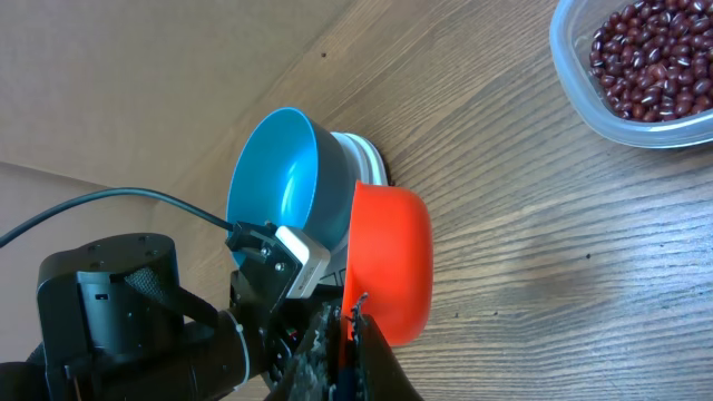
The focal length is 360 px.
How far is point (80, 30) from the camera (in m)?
0.506
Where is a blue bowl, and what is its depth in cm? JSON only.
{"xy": [293, 182], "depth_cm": 42.8}
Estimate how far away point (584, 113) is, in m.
0.189
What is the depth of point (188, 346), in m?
0.234
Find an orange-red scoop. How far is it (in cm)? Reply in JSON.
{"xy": [390, 254], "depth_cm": 11.0}
